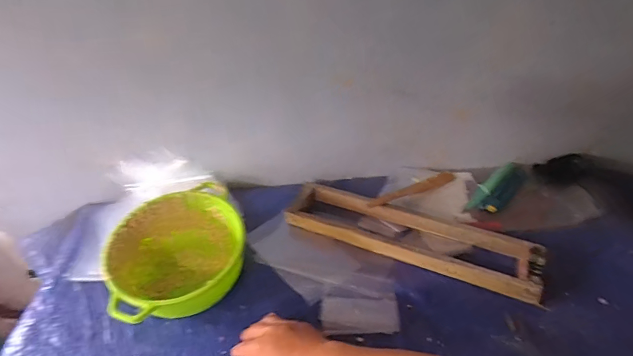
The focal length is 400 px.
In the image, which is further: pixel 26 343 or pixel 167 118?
pixel 167 118

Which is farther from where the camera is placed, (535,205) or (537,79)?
(537,79)

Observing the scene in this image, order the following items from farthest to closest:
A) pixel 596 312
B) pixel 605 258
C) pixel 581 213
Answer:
pixel 581 213 > pixel 605 258 > pixel 596 312

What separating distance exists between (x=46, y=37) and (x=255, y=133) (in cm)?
36.7

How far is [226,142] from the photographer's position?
78.5 centimetres

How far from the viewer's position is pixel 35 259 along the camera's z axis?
0.86m

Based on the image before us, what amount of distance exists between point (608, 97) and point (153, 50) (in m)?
0.80

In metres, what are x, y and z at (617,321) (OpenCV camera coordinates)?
(0.424, 0.203, 0.562)

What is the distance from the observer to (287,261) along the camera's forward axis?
2.247 ft

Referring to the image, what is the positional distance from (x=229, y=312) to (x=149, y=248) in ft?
0.66

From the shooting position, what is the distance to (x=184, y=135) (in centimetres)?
78.3

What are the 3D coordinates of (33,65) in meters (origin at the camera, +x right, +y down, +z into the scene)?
(-0.466, -0.185, 0.657)

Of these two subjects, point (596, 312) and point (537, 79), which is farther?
point (537, 79)

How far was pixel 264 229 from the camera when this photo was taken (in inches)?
29.37

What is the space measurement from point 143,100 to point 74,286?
34.4 cm

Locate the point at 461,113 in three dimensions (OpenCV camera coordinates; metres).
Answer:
(0.303, -0.136, 0.836)

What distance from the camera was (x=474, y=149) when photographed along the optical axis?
85.4 centimetres

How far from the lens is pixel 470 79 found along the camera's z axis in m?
0.80

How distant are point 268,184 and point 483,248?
0.43 meters

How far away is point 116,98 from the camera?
72.1 centimetres

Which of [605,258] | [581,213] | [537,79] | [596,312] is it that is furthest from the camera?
[537,79]

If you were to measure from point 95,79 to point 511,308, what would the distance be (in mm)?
773

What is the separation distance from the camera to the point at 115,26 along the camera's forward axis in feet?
2.13
